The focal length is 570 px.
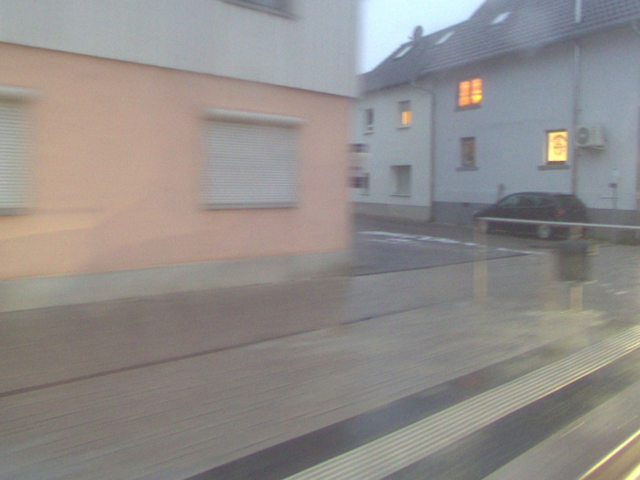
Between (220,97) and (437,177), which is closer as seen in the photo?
(220,97)

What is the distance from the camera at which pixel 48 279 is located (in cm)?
616

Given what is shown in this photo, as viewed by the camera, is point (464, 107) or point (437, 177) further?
point (437, 177)

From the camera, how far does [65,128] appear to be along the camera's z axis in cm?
616

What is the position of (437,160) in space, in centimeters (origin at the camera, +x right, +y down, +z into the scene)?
(515, -339, 2527)

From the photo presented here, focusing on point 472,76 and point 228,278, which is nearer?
point 228,278

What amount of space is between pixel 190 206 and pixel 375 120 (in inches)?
898

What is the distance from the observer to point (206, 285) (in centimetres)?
753

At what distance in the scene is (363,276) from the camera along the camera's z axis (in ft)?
29.8

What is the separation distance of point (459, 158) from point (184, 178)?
61.3 feet

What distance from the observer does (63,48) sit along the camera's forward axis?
19.7 feet

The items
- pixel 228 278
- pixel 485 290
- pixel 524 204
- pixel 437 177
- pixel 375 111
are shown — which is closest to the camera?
pixel 228 278

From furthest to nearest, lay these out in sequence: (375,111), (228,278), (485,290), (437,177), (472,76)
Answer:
(375,111) > (437,177) > (472,76) > (485,290) > (228,278)

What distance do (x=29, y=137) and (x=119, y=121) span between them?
3.42 ft

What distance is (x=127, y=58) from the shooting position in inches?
257

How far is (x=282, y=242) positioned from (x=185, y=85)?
104 inches

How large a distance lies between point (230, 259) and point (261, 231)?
668 millimetres

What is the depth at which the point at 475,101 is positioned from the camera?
76.1 ft

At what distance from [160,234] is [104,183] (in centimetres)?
98

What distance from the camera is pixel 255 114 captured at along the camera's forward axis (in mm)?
7760

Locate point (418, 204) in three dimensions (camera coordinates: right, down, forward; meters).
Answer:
(4.47, -1.59, 26.33)

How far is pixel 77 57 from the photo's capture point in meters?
6.17

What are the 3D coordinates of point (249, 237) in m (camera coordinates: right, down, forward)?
(-1.01, -0.03, 8.05)
